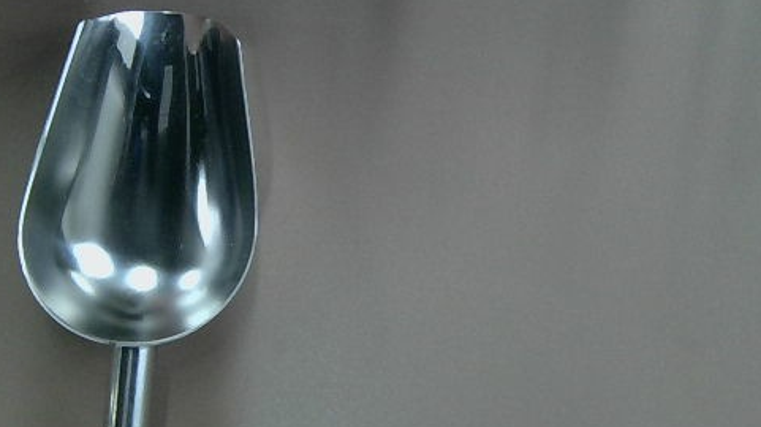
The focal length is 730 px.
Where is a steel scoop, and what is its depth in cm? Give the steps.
Location: (141, 209)
Opposite edges: (19, 259), (218, 313)
Apparent span = √((218 - 19)² + (313 - 259)²) = 206 px
Actual span ≈ 8.3 cm
Depth = focal length × actual span / apparent span = 730 × 8.3 / 206 = 29.4 cm
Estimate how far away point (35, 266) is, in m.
0.30
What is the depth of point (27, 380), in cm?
34.8
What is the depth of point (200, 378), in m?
0.35
